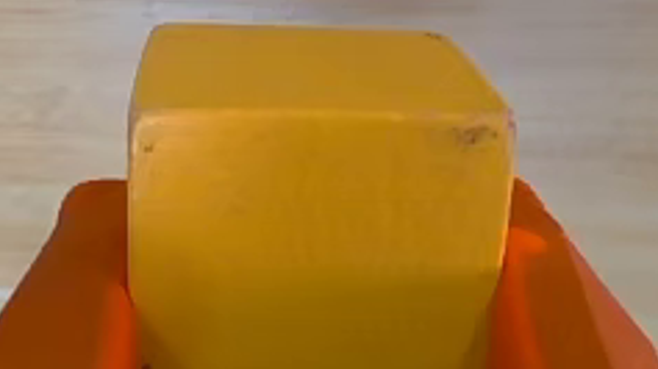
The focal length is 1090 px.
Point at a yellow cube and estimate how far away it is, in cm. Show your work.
Location: (317, 170)
Edges: (129, 238), (501, 251)
Apparent size = sqrt((501 - 129)**2 + (251 - 238)**2) = 372 px
Actual size ~ 4.2 cm
Distance from the camera = focal length * actual size / apparent size = 1090 * 4.2 / 372 = 12.3 cm
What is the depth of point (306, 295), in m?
0.124
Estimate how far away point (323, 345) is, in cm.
12.6
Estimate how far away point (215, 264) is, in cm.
12.3
